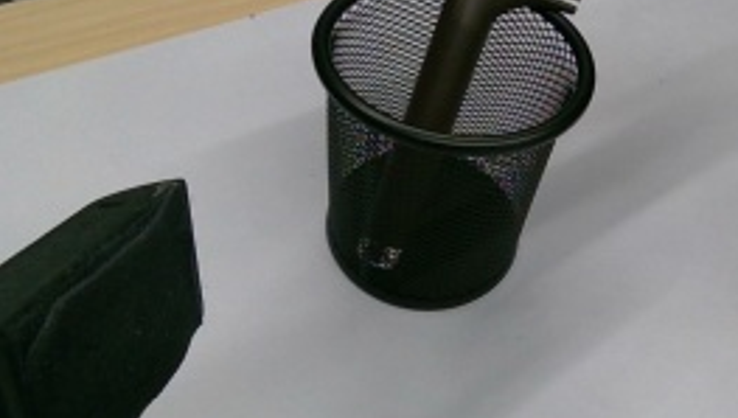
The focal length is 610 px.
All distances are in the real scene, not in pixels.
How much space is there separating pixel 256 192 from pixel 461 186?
0.398ft

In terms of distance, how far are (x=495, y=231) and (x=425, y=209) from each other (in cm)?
3.2

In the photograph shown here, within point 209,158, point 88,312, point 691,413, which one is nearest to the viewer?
point 88,312

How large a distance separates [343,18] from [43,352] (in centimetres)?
16.5

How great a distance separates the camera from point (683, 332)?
0.787ft

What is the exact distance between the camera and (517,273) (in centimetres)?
25.7

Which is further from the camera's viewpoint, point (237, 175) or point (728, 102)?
point (728, 102)

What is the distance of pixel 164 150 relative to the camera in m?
0.295

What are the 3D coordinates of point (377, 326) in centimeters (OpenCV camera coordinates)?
(0.4, 4.6, 24.0)

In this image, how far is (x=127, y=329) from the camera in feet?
0.256

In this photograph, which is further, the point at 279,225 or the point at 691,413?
the point at 279,225

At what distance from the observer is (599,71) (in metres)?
0.343

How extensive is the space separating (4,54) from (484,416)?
1.053ft

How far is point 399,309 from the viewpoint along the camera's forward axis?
24.5 cm

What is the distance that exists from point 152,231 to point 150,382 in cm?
1.9

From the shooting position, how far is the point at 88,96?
12.39 inches

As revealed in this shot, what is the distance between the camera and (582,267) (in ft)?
0.850

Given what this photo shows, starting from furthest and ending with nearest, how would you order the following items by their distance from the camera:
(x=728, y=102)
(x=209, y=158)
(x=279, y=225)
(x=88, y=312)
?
(x=728, y=102)
(x=209, y=158)
(x=279, y=225)
(x=88, y=312)

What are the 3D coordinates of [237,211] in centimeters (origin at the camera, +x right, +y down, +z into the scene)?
(-5.6, 0.1, 27.4)

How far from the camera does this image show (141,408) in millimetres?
81

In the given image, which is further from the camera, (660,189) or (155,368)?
(660,189)

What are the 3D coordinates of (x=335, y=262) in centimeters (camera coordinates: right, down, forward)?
(-1.3, 2.2, 25.9)

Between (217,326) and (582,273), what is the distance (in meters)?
0.151
